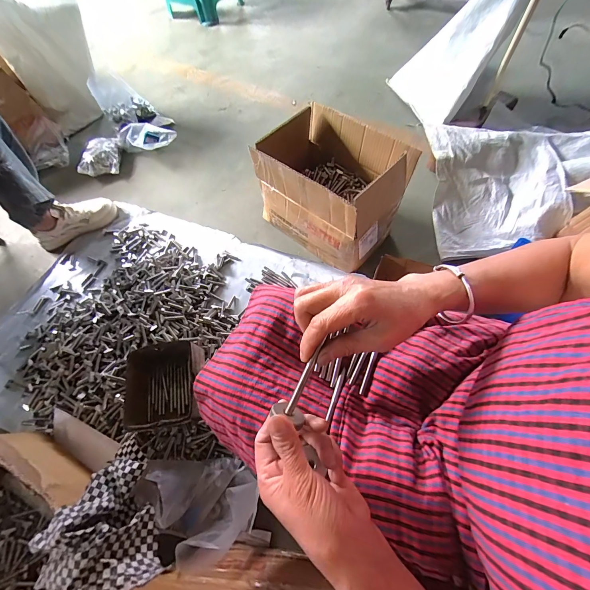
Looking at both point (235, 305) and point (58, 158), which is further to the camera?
point (58, 158)

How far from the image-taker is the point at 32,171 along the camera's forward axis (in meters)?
0.755

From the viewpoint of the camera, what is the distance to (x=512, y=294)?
0.294 m

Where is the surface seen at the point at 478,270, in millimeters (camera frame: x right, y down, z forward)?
(194, -26, 303)

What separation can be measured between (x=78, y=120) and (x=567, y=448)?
5.865ft

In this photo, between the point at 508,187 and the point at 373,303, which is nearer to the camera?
the point at 373,303

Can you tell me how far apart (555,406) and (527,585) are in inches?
4.16

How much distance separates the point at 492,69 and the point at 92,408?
5.389 feet

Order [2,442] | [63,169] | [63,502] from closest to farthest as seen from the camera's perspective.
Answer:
[63,502]
[2,442]
[63,169]

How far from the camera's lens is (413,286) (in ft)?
0.882

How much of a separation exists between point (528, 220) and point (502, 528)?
0.910m

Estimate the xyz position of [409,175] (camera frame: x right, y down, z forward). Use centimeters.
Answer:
(28.3, -29.6, 71.0)

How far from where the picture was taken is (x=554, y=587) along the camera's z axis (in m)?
0.155

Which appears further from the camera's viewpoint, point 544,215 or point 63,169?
point 63,169

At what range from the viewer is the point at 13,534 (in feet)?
1.834

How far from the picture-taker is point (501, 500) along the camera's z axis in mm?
193

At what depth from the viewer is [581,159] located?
891 millimetres

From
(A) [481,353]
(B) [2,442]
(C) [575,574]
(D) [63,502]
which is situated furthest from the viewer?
(B) [2,442]

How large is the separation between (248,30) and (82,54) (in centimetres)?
86.3

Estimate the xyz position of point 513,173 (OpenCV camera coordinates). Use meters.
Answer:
(0.697, -0.387, 0.912)

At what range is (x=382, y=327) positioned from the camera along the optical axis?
0.780 feet

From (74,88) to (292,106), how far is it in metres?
0.895

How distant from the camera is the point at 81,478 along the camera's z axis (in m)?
0.569
